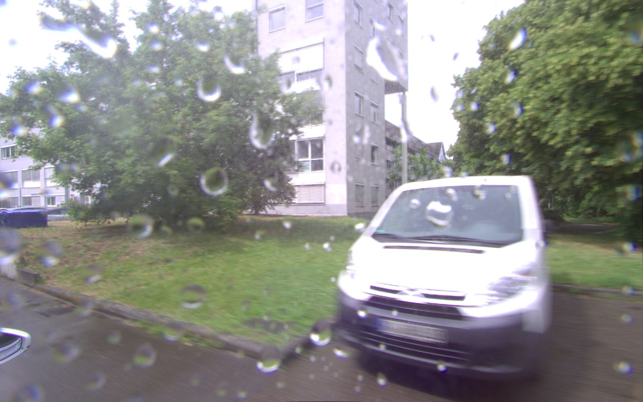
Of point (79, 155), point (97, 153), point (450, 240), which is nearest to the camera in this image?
point (450, 240)

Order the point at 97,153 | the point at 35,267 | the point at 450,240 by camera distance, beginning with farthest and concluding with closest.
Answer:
1. the point at 97,153
2. the point at 35,267
3. the point at 450,240

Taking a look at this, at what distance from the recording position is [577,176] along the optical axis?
11.4m

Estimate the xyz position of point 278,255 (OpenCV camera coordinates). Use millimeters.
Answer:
(-1065, 1119, 7972)

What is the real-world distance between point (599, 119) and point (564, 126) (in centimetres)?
140

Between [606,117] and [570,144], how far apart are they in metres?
1.55

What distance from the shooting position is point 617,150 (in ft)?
30.1

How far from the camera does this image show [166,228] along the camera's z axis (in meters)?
11.0

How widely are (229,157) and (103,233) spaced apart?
14.2ft

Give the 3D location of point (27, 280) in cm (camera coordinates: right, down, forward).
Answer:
(-602, 144, 672)

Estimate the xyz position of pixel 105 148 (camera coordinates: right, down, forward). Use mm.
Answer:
(-5782, -1514, 8806)

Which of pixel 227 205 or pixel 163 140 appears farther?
pixel 227 205

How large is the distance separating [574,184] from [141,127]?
13849 mm

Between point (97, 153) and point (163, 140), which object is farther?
point (97, 153)

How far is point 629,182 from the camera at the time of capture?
9957mm

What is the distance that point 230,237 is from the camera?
954 cm

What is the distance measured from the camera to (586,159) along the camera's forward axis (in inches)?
384

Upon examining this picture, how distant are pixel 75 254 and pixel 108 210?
4239mm

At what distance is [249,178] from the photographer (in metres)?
9.61

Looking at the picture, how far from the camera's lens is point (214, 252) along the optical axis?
8.03 m

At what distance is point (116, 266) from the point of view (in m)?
6.86

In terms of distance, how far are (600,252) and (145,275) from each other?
12.4m

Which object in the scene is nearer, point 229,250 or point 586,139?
point 229,250
